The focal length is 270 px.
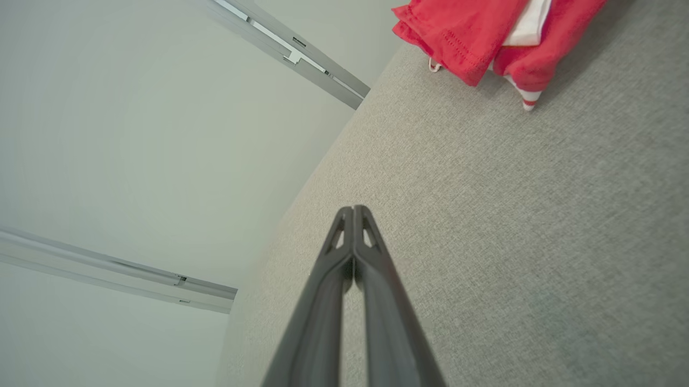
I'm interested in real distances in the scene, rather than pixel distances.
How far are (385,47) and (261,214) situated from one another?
0.673 metres

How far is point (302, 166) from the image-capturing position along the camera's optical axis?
863mm

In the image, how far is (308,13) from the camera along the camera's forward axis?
0.620 m

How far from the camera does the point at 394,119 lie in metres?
0.304

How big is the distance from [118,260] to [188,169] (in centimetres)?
56.7

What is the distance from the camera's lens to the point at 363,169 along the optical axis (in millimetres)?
318

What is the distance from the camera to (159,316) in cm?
93.1

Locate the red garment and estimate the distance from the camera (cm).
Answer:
(478, 32), 18.3 cm

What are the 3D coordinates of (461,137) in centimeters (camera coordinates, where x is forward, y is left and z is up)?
(20.7, -9.3, 4.3)

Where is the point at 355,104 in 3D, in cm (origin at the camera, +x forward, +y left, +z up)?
(74.8, -3.7, 24.7)

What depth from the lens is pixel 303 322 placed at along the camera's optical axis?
0.060m

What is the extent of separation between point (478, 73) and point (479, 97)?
2.8 centimetres

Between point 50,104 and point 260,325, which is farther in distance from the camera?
point 50,104

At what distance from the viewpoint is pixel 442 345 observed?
16.6 cm

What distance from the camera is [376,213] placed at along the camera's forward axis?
261mm

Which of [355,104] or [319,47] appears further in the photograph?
[355,104]

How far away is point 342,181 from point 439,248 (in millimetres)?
187

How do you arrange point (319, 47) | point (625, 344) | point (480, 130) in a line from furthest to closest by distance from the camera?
point (319, 47), point (480, 130), point (625, 344)
